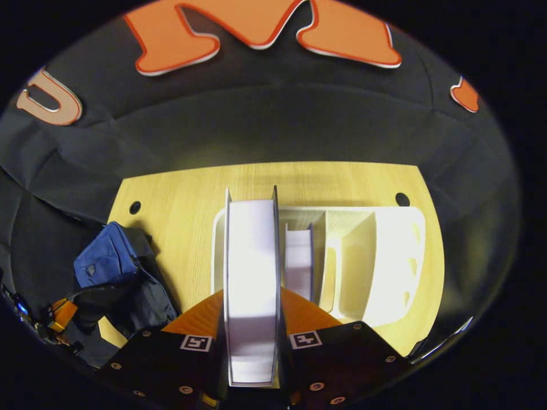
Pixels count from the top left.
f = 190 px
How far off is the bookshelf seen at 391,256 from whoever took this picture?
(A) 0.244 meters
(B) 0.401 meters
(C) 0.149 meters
(A)
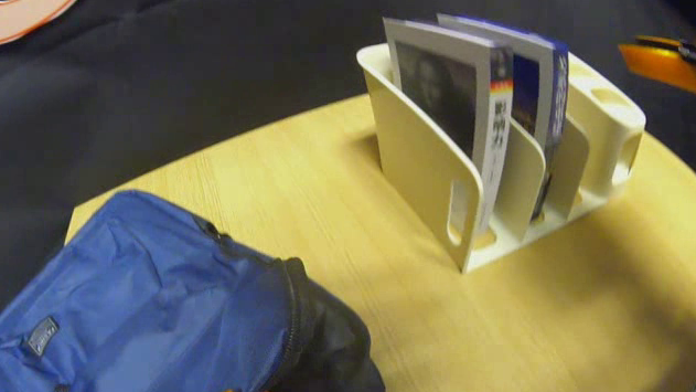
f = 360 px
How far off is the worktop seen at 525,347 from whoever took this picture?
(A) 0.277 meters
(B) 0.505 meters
(A)
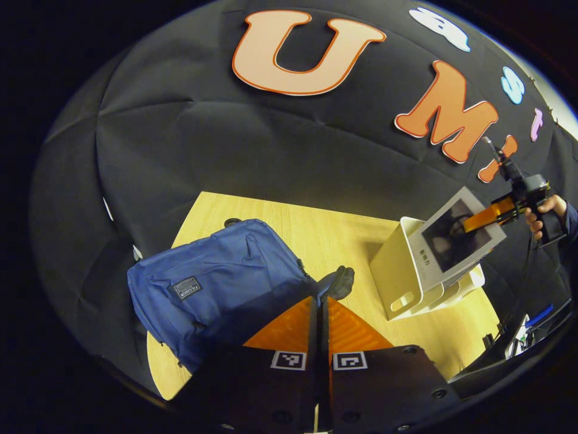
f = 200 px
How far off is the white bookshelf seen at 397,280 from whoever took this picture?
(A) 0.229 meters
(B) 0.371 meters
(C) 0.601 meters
(B)
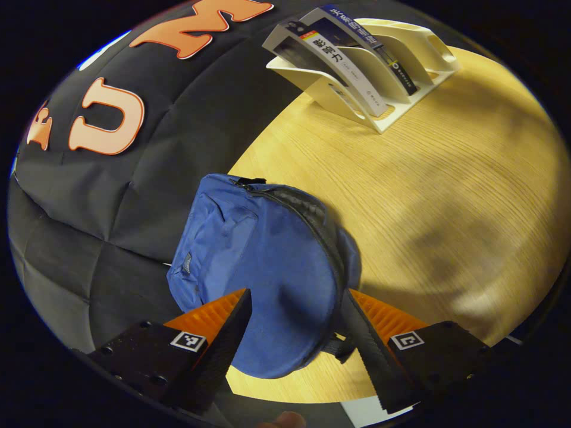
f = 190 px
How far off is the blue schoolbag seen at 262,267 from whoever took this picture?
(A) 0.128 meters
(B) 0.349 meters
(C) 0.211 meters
(C)
